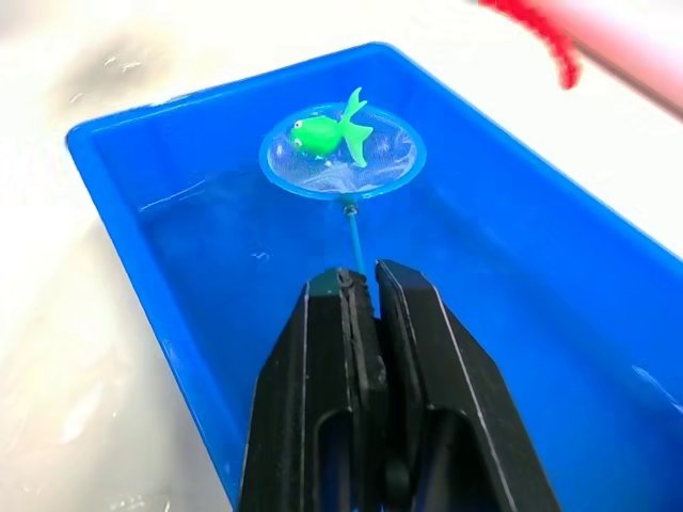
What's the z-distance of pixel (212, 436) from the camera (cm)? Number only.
11.5
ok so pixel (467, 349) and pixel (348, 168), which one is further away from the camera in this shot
pixel (348, 168)
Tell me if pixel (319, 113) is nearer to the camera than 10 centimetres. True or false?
False
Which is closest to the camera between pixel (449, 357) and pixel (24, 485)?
pixel (449, 357)
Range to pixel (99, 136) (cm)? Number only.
19.9
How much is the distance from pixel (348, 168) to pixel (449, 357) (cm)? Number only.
13.3
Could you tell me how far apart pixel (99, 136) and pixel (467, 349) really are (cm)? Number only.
20.4
